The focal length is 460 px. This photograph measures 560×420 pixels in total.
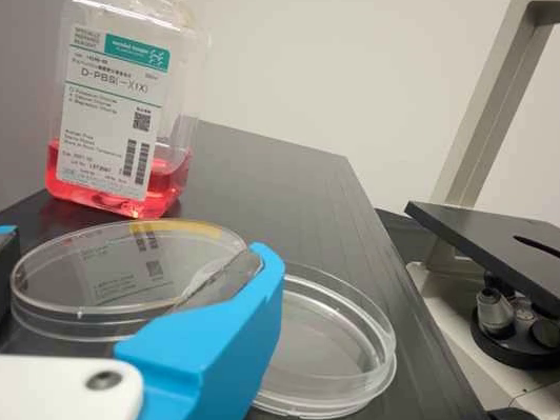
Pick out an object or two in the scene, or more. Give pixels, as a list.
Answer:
- clear round lid (116, 270)

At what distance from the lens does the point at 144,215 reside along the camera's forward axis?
285mm

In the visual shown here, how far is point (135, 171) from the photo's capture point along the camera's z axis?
0.274 m

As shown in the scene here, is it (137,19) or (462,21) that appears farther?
(462,21)

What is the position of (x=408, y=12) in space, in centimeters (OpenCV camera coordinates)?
(27.4, -42.2, 99.2)

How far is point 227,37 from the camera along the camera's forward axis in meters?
1.041

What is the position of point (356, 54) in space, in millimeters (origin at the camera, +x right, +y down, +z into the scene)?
(169, -346, 1025)

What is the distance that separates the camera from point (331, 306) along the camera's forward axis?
0.785ft

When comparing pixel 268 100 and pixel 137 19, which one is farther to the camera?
pixel 268 100

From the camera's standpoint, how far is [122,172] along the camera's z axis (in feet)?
0.900

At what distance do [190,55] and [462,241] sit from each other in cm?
23.5

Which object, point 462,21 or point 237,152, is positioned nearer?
point 237,152

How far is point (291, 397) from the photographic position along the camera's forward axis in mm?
161

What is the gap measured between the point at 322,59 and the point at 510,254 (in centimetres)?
79.3

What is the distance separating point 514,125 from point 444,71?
212 millimetres

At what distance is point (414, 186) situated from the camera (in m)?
1.102

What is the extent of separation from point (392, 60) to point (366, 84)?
0.072 meters

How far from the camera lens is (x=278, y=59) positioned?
104.3 cm
